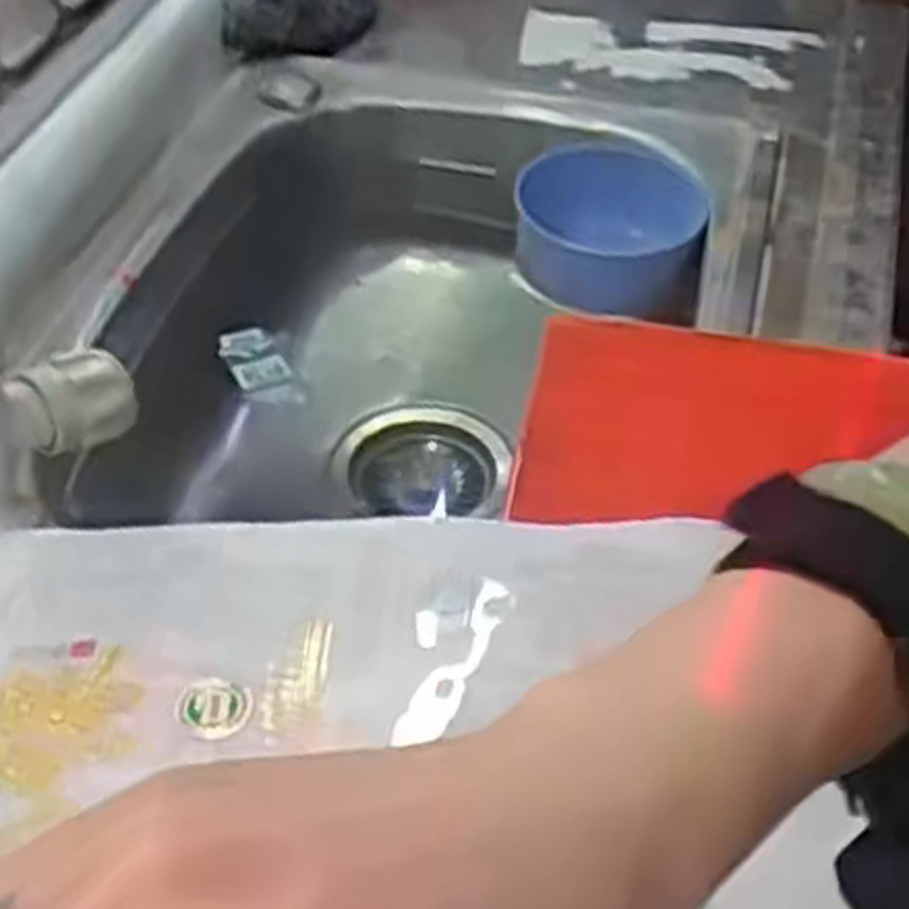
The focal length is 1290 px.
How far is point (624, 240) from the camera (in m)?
0.739
